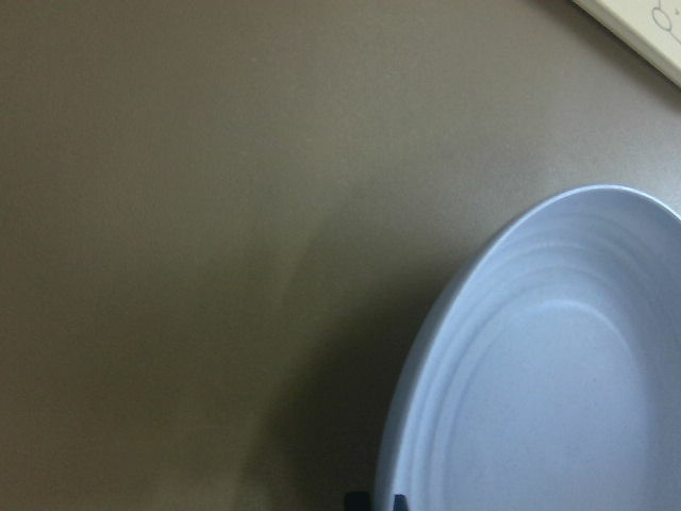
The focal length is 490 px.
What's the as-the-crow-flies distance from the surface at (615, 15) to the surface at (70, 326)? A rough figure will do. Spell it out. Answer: Twelve inches.
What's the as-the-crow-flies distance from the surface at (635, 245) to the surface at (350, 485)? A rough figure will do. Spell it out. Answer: Six inches.
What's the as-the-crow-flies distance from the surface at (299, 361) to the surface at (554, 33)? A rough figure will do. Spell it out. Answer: Eight inches.
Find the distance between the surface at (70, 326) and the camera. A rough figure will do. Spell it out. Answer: Six inches.
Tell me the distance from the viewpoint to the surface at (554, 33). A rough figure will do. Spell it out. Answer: Ten inches.
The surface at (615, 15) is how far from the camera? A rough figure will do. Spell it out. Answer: Eleven inches.
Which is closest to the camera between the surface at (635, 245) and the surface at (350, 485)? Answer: The surface at (350, 485).
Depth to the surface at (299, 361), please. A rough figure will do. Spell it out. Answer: Seven inches.
